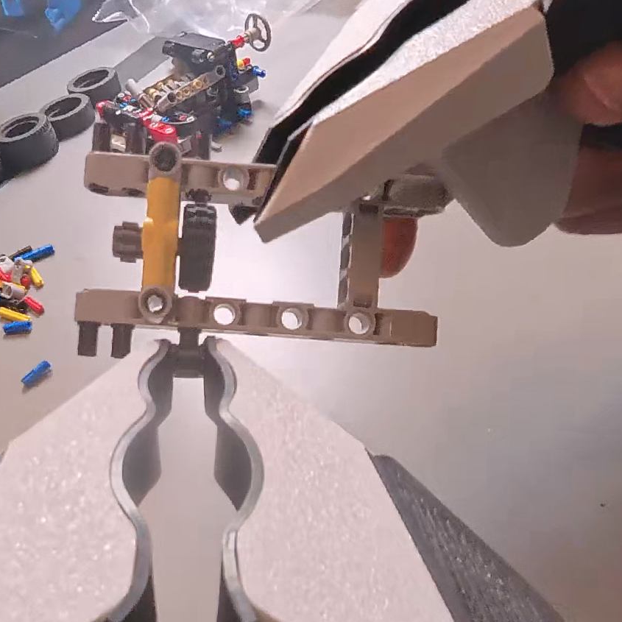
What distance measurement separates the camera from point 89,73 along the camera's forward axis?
1.636 ft

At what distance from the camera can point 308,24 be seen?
52.6 cm

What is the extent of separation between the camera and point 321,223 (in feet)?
1.085

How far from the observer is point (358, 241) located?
0.156m

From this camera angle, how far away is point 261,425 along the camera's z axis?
10.1 cm

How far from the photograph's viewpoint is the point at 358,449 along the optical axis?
99 mm
